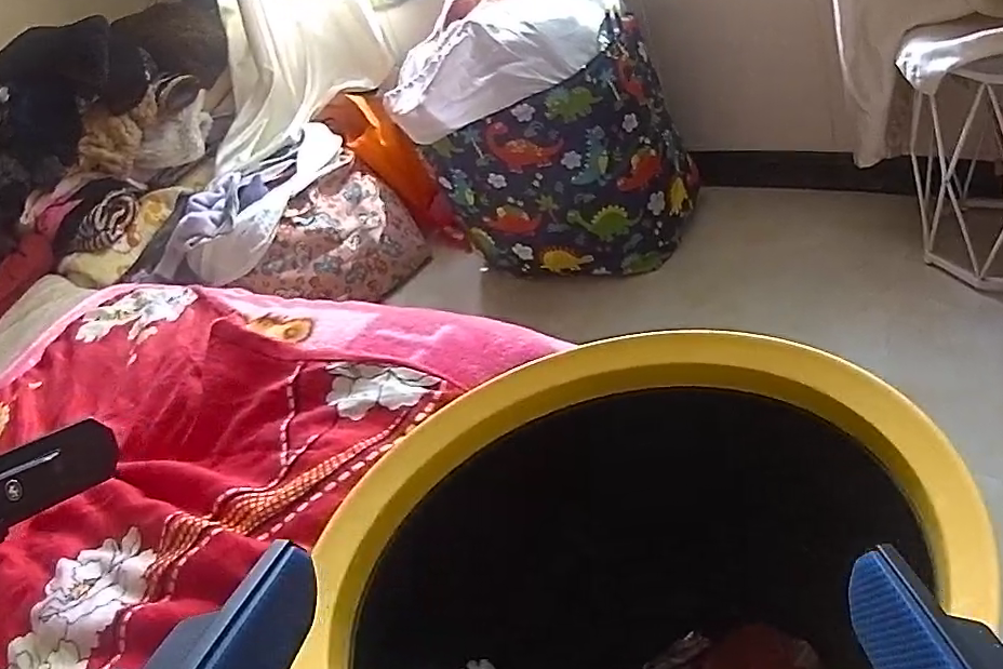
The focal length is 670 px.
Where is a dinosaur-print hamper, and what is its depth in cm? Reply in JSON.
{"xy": [578, 176], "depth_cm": 121.1}
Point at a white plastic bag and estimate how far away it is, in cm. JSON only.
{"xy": [519, 44], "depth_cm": 106.5}
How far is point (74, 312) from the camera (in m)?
0.823
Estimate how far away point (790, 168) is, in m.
1.426
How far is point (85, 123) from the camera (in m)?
1.342
